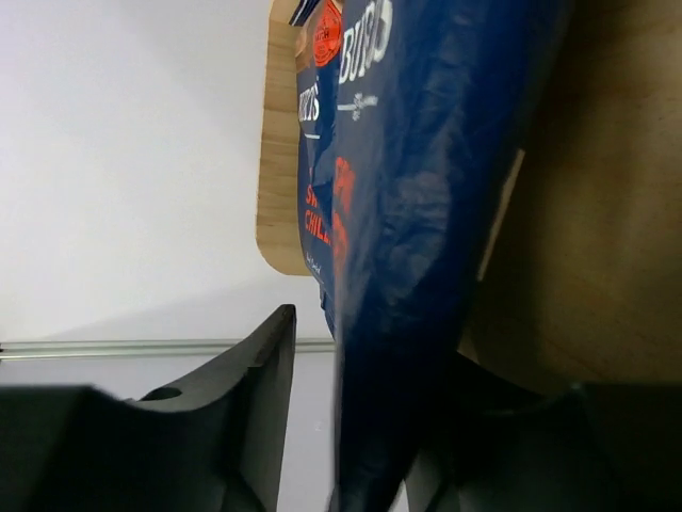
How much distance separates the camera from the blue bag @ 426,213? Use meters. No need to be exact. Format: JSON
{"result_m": 0.07}

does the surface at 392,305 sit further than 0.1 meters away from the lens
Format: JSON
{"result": false}

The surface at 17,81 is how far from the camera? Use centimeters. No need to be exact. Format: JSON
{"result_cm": 39}

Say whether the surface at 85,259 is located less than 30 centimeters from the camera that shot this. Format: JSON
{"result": false}

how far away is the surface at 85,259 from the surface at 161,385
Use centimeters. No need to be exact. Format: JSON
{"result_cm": 39}

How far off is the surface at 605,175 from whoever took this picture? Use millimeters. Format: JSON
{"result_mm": 84}

